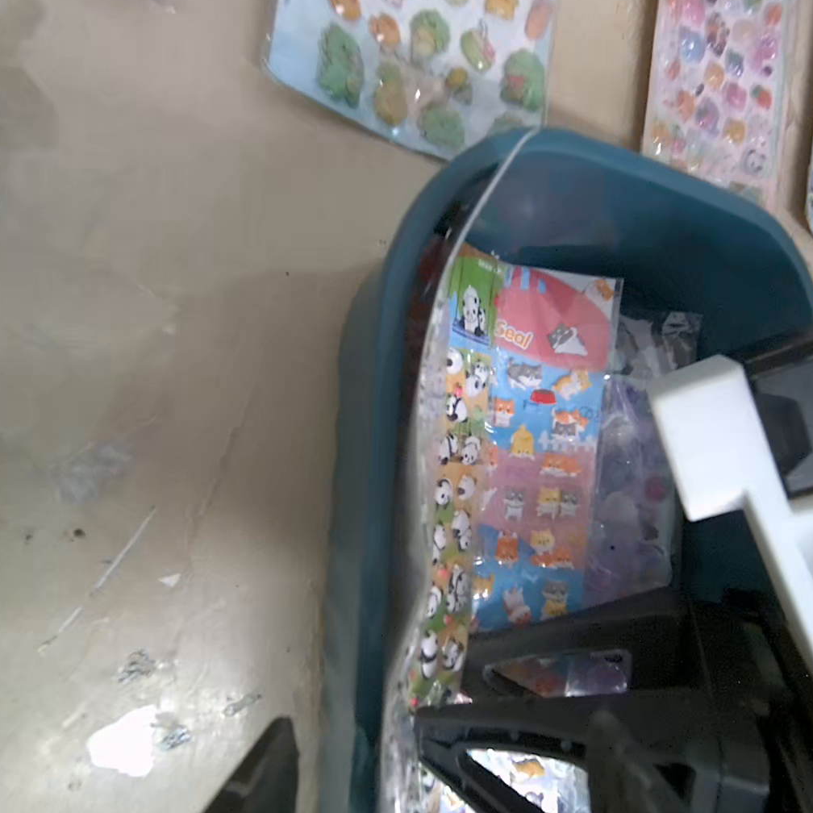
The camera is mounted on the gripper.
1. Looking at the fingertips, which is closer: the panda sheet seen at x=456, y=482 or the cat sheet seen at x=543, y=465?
panda sheet
